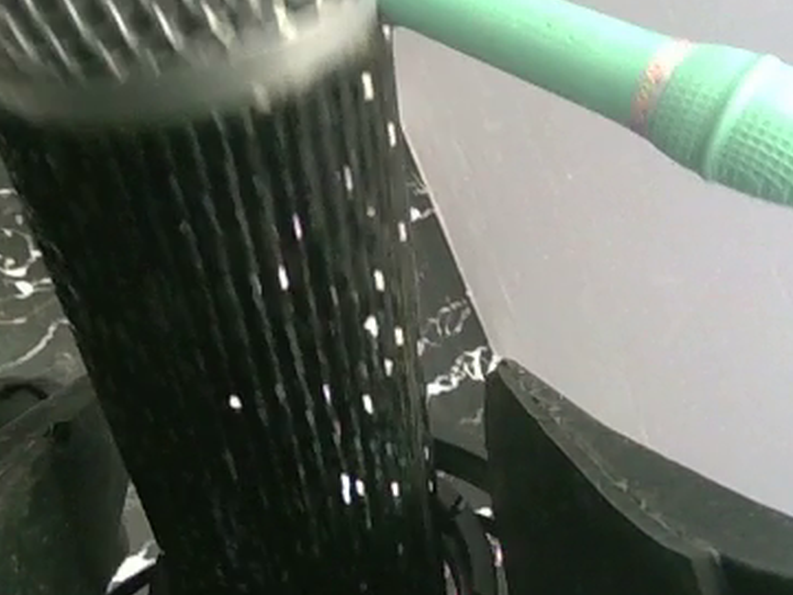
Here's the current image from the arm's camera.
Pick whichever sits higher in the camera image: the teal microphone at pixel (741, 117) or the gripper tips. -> the teal microphone at pixel (741, 117)
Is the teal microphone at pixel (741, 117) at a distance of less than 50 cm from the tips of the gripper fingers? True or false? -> true
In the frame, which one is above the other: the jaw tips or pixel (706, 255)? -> pixel (706, 255)
